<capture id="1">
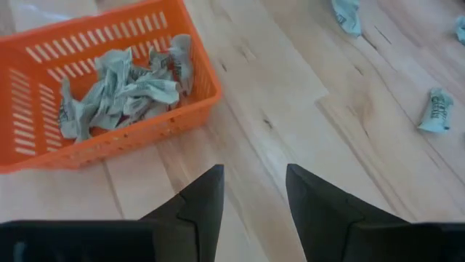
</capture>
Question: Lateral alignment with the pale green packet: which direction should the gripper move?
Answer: Right

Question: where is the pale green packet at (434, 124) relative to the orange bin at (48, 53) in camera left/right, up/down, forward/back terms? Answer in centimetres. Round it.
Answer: 34 cm right, 6 cm down and 2 cm forward

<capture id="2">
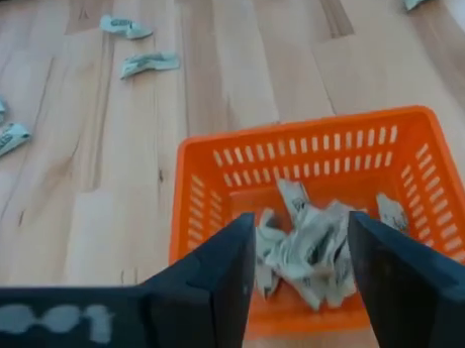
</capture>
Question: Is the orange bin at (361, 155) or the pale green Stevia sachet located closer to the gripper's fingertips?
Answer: The orange bin

